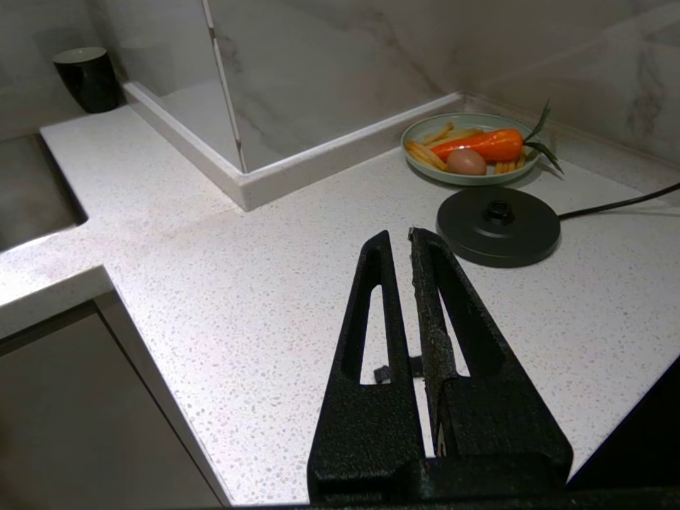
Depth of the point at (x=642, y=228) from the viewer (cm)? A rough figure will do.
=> The point at (x=642, y=228) sits about 52 centimeters away.
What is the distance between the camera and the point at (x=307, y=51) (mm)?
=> That's 562 millimeters.
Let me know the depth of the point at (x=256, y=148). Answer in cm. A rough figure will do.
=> Roughly 59 centimeters from the viewpoint.
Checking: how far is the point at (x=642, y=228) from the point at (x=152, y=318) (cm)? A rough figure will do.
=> Approximately 56 centimeters.
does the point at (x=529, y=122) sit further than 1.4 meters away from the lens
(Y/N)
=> N.
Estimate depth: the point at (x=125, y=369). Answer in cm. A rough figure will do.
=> The depth is 66 centimeters.
